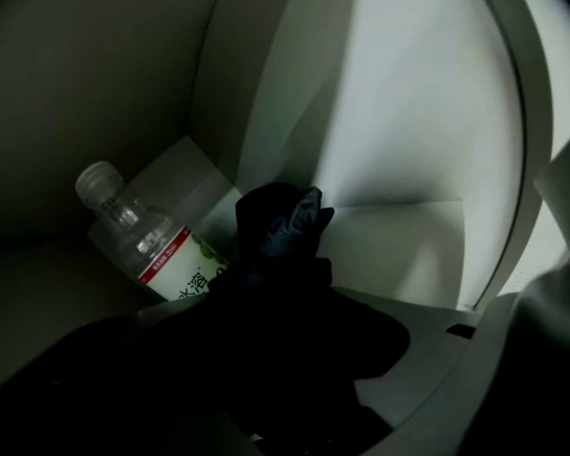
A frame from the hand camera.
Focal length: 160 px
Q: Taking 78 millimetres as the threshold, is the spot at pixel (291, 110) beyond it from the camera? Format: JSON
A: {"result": true}
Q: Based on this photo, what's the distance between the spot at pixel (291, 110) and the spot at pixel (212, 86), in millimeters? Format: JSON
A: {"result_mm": 107}
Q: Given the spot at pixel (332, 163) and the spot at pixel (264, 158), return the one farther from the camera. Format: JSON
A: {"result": "spot at pixel (264, 158)"}
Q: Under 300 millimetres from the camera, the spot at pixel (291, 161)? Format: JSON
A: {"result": true}
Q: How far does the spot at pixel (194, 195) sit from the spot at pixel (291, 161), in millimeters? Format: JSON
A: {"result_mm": 208}
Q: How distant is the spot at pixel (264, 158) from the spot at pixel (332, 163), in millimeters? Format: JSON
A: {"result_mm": 91}
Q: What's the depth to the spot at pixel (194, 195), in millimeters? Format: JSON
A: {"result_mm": 267}
